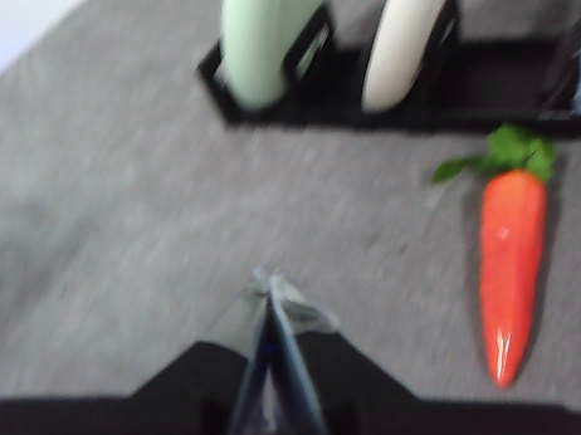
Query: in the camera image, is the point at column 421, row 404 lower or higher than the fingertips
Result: The point at column 421, row 404 is lower in the camera image.
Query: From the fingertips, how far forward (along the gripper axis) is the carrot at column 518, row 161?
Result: I'd say 25.9 centimetres.
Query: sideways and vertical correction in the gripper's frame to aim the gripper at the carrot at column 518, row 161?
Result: You'd move 17.4 centimetres to the right and 6.0 centimetres down.
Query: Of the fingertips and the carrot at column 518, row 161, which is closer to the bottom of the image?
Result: The fingertips are nearer the bottom of the image than the carrot at column 518, row 161.
